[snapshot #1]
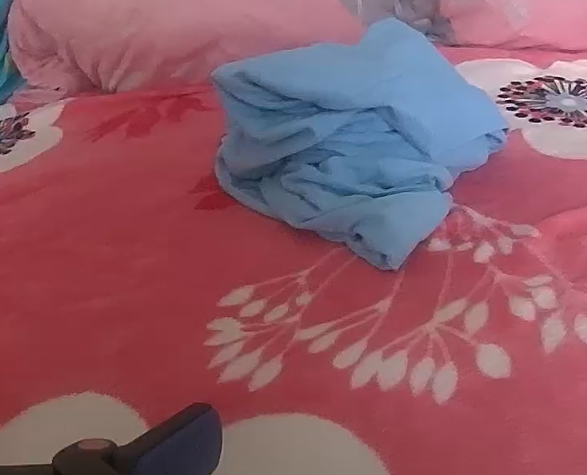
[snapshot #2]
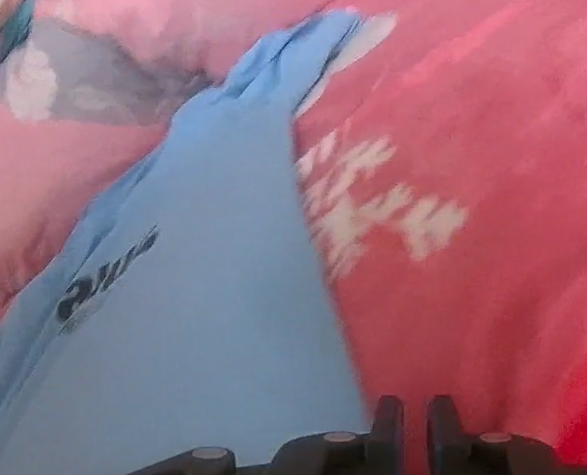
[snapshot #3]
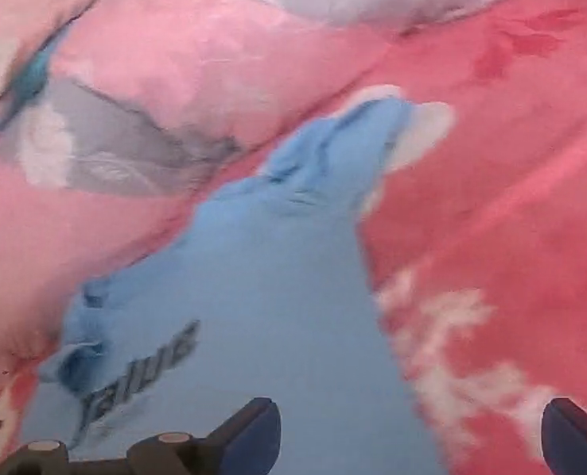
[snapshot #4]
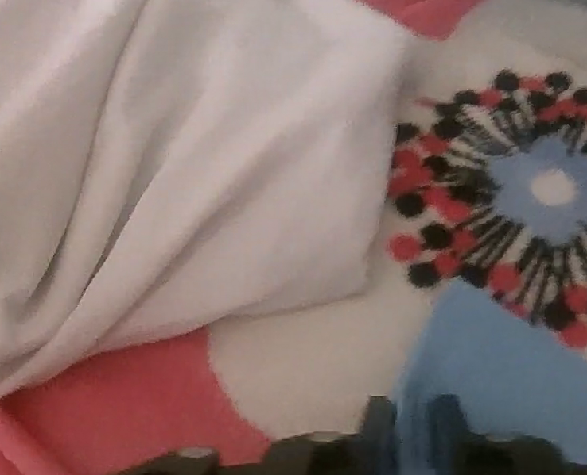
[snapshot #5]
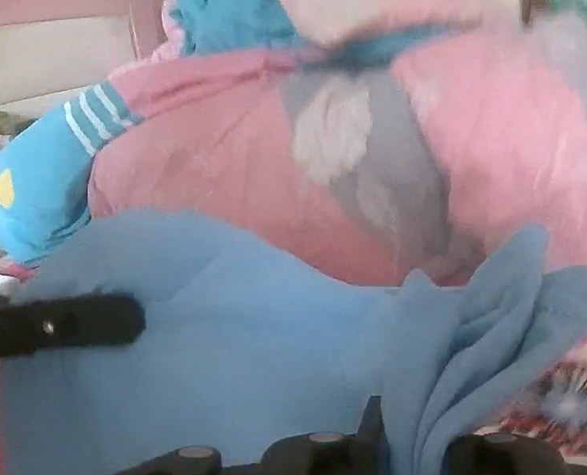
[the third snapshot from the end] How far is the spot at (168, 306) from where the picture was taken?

55.3 centimetres.

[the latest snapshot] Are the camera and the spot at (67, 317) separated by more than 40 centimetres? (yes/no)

No.

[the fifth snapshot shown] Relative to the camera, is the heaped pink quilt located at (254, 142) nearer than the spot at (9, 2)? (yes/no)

Yes.

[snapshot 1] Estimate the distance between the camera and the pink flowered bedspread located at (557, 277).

28.1 centimetres.

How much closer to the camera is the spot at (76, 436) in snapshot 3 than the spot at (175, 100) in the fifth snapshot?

18.7 centimetres.

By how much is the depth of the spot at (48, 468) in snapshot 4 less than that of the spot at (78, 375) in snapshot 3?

40.6 centimetres.

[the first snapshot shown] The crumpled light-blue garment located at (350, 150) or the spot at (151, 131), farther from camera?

The spot at (151, 131).

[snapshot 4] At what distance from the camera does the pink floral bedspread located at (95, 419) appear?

18.5 centimetres.

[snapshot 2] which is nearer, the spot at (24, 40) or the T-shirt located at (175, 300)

The T-shirt located at (175, 300).

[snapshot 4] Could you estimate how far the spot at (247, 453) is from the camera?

17.0 centimetres.

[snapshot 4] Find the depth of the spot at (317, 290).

18.9 centimetres.

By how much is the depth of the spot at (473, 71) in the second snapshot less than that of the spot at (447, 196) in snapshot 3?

7.0 centimetres.

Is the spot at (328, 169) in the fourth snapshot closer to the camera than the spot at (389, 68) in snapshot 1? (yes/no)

Yes.

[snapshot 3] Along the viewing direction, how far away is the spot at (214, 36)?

56.4 centimetres.

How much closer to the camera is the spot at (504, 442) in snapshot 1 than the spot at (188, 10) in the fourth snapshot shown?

3.8 centimetres.

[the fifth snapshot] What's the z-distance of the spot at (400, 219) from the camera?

58.4 centimetres.

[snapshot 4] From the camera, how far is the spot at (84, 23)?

22.5 centimetres.

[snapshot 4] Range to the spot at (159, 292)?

19.2 centimetres.

